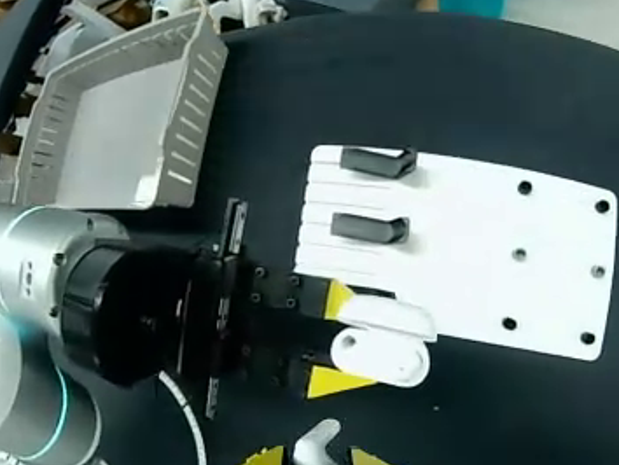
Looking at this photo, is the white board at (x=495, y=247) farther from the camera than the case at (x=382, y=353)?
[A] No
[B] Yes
B
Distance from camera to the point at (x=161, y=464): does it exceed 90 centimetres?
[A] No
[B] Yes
A
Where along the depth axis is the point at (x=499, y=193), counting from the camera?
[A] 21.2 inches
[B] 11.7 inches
B
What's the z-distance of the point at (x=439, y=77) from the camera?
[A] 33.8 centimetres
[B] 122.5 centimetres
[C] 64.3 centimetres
A
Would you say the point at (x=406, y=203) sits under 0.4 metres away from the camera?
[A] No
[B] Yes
B
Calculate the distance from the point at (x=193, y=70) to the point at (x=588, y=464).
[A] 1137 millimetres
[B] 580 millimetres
B
